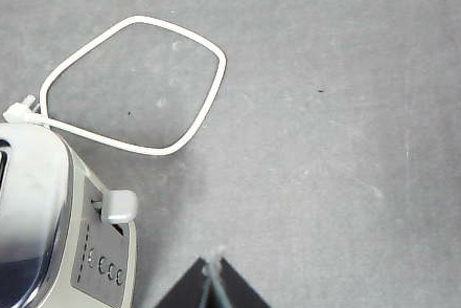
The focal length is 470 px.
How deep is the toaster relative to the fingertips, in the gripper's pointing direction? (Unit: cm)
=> I'd say 15.5cm.
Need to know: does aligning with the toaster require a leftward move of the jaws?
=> yes
